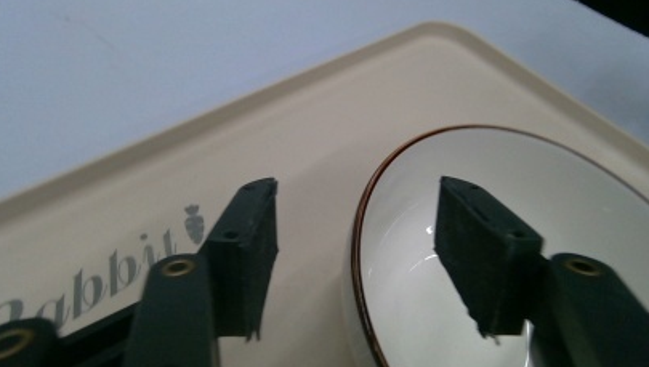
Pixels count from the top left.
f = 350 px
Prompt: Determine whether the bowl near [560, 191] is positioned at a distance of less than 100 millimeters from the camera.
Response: no

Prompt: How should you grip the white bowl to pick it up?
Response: Gently pinch its rim and keep it level.

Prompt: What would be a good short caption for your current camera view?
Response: Gripper over a brown-rimmed white bowl on a cream tray

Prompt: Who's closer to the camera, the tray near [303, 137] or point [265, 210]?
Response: point [265, 210]

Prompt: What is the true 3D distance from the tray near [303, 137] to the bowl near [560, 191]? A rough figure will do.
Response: 124 millimeters

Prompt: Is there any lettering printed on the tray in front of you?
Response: Yes, there is grey lettering printed on it.

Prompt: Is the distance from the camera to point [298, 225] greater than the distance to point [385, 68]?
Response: no

